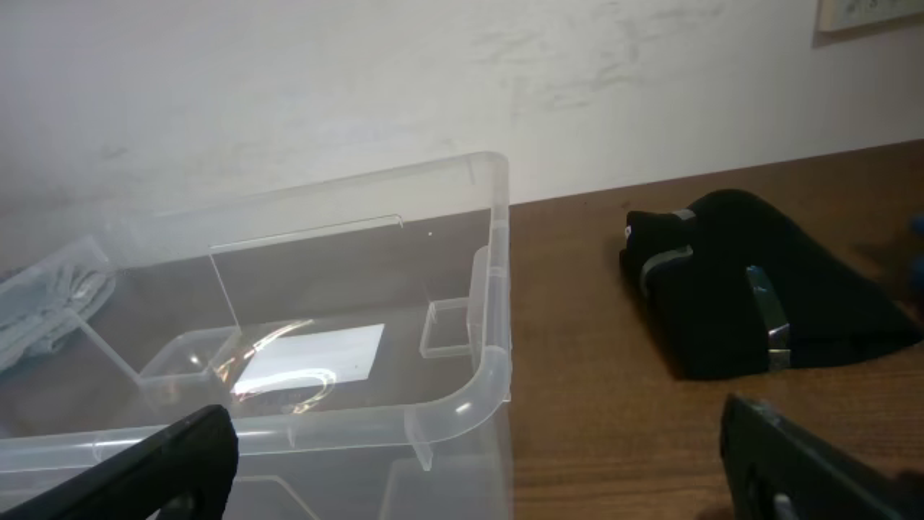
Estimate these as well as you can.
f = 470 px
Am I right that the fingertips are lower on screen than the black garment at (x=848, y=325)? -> Yes.
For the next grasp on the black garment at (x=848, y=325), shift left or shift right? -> Right.
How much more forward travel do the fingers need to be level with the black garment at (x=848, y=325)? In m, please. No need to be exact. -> 0.17 m.
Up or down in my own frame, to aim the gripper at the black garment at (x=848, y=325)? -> Down.
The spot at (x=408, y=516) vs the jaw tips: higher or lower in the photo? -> Lower.
